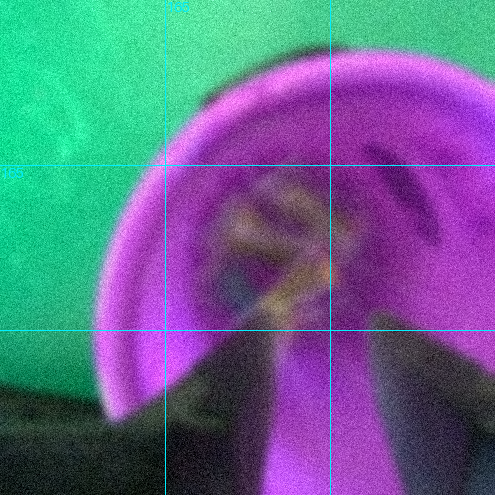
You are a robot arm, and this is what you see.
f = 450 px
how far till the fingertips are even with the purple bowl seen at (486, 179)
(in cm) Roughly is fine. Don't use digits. Seven centimetres
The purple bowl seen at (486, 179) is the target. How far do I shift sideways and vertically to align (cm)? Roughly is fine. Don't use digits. Right by seven centimetres, up by two centimetres
